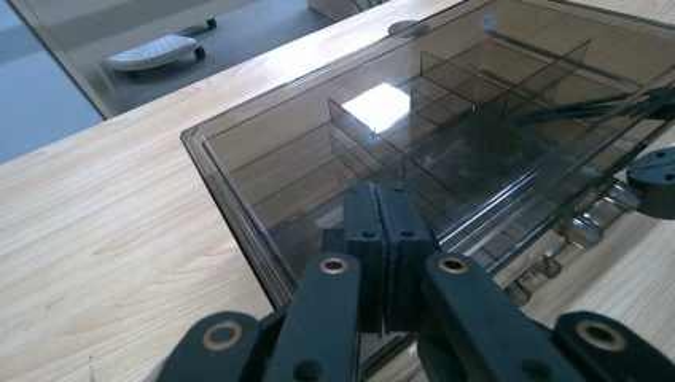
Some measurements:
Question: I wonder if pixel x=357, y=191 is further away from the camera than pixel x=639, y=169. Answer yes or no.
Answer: no

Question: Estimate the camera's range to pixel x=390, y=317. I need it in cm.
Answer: It's 8.2 cm away.

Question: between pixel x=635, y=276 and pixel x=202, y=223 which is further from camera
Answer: Pixel x=202, y=223, by depth.

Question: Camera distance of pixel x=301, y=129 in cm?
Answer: 20.0 cm.

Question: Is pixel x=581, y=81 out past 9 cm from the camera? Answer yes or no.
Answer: yes

